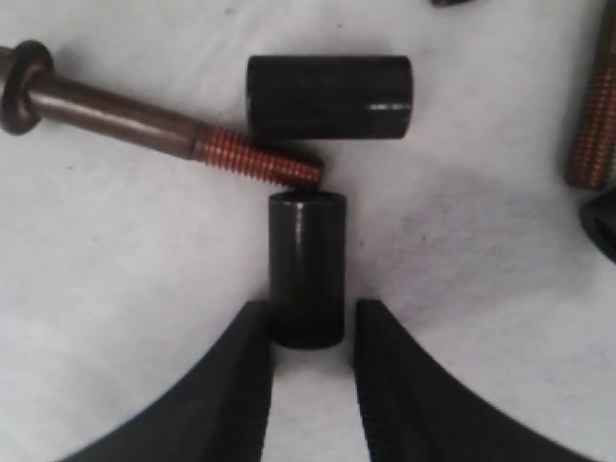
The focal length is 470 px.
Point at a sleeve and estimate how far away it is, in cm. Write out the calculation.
Pixel: (306, 265)
Opposite edges: (307, 191), (307, 349)
Size in pixels = 349 - 191 = 158 px
Real size ≈ 3.4 cm
Distance = focal length · real size / size in pixels = 470 · 3.4 / 158 = 10.1 cm
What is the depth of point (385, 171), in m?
0.106
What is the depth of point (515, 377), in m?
0.117
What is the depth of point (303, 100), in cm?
9.2
